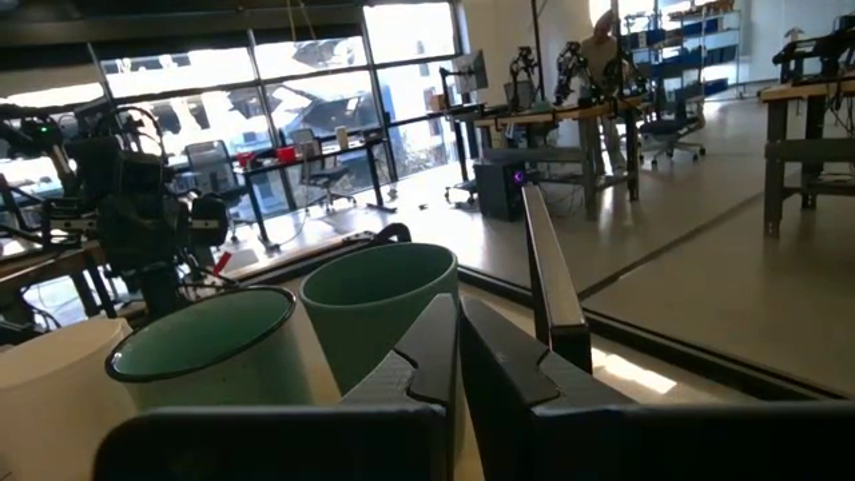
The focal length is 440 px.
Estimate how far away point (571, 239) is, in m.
2.626
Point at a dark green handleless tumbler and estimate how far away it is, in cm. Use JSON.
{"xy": [364, 326], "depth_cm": 21.5}
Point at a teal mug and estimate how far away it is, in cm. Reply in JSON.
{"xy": [233, 360], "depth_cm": 22.0}
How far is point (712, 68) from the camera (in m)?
4.530
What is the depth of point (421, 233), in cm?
318.1
